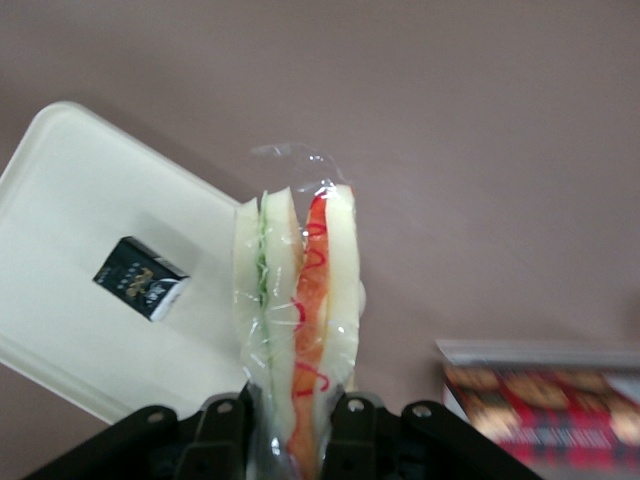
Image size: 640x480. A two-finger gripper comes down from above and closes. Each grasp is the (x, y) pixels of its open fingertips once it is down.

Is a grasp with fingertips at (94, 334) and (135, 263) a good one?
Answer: No

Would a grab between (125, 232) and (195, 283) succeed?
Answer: Yes

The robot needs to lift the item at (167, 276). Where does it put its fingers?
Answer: [[120, 303], [168, 243]]

